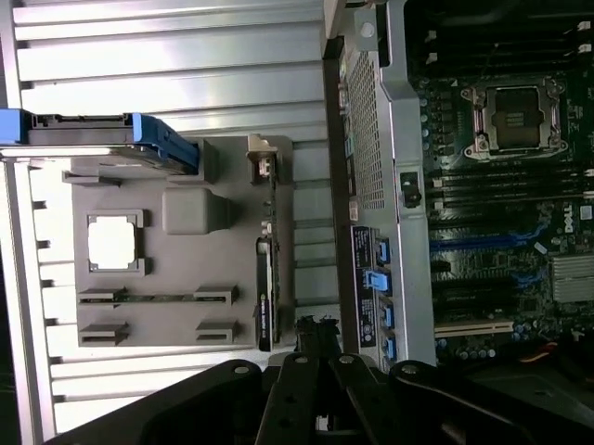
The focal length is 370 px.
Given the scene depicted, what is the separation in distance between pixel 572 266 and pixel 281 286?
0.282 meters

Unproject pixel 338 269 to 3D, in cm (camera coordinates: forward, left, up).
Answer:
(35.7, -4.1, -4.1)

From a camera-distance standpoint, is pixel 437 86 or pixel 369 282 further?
pixel 437 86

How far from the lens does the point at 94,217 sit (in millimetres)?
348

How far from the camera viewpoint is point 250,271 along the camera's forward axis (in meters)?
0.364

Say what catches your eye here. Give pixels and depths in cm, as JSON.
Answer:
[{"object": "gpu", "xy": [264, 278], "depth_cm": 29.0}]

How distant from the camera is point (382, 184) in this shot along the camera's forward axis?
0.227 metres

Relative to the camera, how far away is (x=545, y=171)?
349mm

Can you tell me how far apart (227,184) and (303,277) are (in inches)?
4.76

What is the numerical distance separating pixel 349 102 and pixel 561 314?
295 mm

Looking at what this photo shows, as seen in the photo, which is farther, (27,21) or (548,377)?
(27,21)

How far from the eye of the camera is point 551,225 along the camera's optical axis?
0.354 m

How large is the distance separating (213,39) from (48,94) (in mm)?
176

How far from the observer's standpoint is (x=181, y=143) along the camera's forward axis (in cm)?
27.4

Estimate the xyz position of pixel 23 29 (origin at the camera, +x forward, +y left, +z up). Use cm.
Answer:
(36.1, 27.2, 19.8)

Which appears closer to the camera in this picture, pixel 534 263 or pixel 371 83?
pixel 371 83

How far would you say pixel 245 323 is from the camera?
365mm

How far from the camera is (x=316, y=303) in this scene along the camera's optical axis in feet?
1.224
